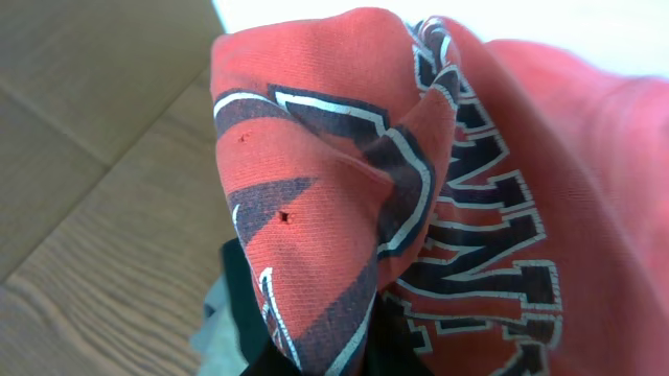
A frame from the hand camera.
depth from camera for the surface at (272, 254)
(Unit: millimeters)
Looks like 69 mm.
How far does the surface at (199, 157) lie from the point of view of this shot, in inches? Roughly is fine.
The camera is 14 in from the surface at (199, 157).
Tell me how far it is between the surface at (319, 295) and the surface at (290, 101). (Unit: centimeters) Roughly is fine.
Around 6 cm.
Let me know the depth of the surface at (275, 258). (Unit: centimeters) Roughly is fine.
The surface at (275, 258) sits about 7 cm away.
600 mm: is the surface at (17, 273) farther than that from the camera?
no
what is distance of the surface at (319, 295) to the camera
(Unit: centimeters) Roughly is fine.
That's 7 cm.
